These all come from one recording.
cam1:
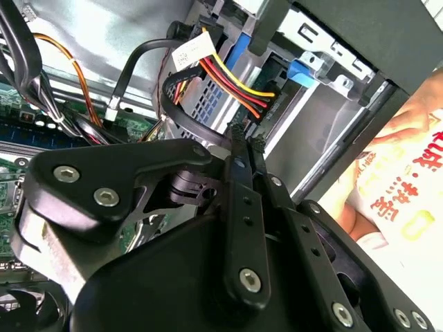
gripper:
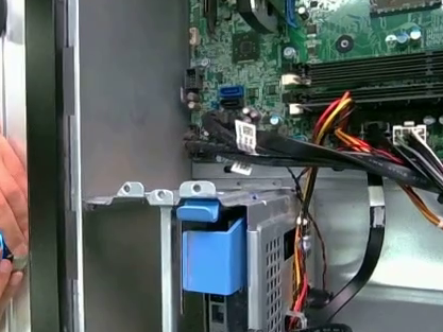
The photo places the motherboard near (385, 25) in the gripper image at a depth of 0.282 metres.
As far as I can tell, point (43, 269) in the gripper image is 0.192 metres from the camera.
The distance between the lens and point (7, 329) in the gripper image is 0.446 metres.
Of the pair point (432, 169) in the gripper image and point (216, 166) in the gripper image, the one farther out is point (216, 166) in the gripper image.
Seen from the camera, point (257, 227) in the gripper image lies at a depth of 0.192 metres.
